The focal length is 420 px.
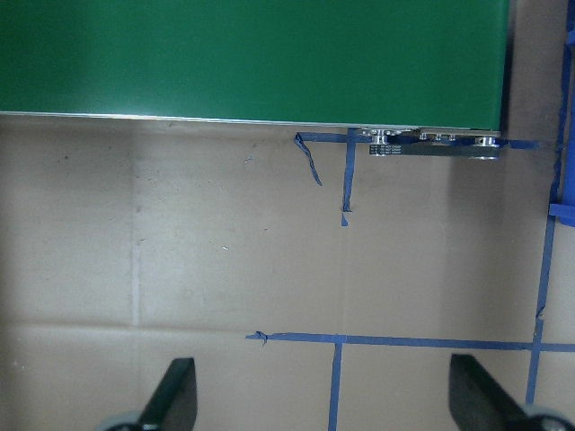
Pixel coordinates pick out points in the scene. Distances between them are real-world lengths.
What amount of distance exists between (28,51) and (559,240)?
0.61m

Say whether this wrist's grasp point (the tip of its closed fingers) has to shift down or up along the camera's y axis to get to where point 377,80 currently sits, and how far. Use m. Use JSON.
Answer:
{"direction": "up", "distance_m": 0.188}

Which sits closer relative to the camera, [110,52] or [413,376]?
[110,52]

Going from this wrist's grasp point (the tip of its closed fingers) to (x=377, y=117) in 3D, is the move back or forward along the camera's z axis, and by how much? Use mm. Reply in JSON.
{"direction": "forward", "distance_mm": 243}

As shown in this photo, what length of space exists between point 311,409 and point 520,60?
479 millimetres

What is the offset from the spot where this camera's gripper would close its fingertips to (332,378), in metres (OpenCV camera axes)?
(0.038, 0.144, 0.352)

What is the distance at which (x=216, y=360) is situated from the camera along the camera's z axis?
1.679 ft

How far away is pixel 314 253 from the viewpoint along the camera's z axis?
494mm

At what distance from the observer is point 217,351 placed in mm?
510

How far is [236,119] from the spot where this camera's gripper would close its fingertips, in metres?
0.30

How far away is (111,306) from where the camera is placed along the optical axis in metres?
0.51

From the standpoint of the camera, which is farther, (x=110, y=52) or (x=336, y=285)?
(x=336, y=285)

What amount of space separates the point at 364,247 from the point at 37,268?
0.40 meters

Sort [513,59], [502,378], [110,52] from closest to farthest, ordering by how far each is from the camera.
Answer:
[110,52] → [513,59] → [502,378]

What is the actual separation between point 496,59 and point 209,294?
0.40 meters

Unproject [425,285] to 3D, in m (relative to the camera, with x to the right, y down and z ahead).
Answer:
(0.158, 0.088, 0.496)

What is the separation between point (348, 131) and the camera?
47.5 centimetres

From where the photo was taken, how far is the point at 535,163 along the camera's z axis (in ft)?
1.57

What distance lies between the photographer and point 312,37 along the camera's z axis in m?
0.40

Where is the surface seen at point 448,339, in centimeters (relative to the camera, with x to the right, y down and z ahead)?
(18.9, 15.4, 50.3)

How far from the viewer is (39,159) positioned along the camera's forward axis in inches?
19.16

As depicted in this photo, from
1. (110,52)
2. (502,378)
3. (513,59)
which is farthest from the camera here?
(502,378)

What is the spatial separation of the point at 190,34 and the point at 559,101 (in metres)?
0.41

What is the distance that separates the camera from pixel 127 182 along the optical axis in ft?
1.60

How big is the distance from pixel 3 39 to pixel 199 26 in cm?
19.4

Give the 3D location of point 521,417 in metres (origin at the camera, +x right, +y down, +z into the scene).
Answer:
(0.061, 0.055, 0.110)

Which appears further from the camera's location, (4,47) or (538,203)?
(538,203)
